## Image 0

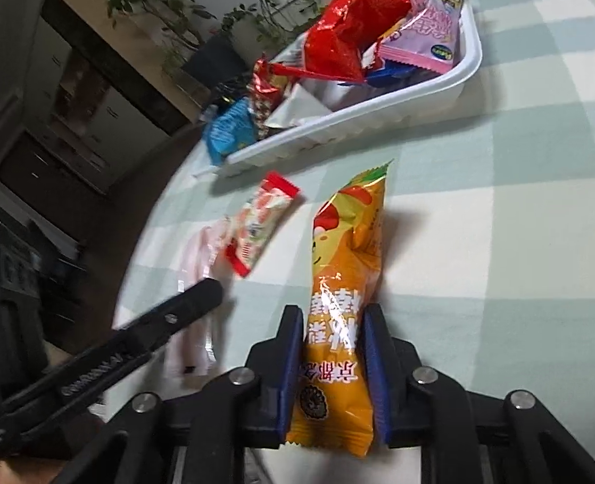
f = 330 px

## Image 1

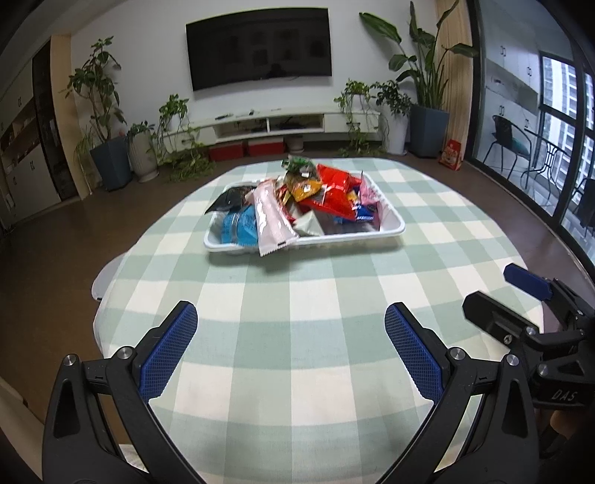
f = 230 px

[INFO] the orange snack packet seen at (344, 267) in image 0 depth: 12 cm
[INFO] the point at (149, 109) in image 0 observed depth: 282 cm
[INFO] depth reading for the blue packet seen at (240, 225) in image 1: 30 cm
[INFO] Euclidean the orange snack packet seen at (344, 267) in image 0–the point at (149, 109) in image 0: 335 cm
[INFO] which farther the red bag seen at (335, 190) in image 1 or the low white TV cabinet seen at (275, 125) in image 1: the low white TV cabinet
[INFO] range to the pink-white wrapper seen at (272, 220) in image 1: 30 cm
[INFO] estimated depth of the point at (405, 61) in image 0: 17 cm
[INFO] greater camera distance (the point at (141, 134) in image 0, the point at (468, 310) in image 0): the point at (141, 134) in image 0
